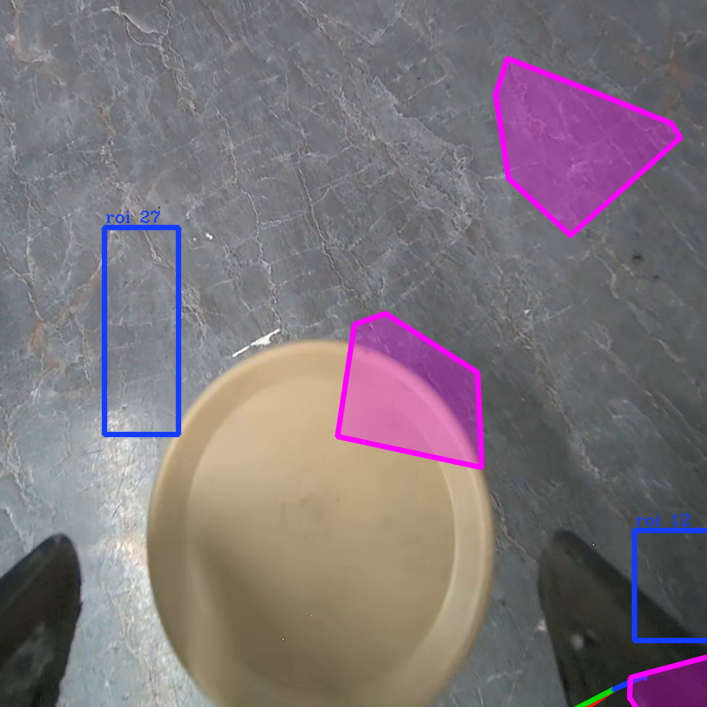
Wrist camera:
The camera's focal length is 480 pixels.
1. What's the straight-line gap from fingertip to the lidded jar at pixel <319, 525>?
The lidded jar at pixel <319, 525> is 15 mm away.
